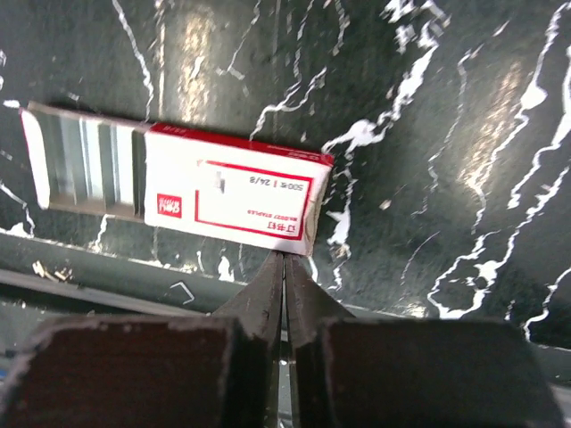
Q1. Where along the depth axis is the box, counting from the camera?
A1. 135 mm

